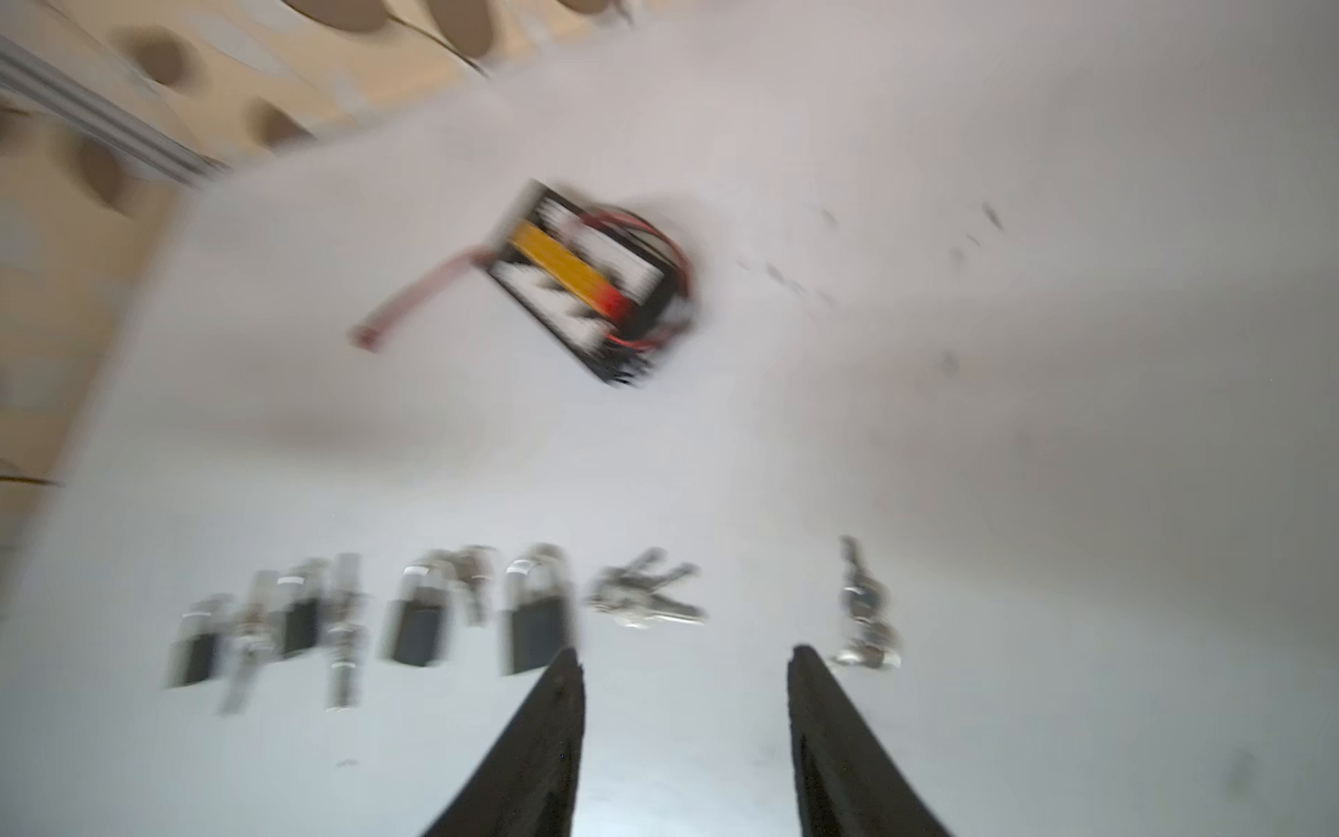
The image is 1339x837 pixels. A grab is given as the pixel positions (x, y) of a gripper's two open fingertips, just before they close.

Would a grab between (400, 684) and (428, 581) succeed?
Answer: Yes

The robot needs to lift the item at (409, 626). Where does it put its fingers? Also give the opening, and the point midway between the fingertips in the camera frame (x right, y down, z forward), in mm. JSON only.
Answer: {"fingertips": [[414, 689], [428, 582]], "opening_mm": 52, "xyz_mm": [-152, 122, 268]}

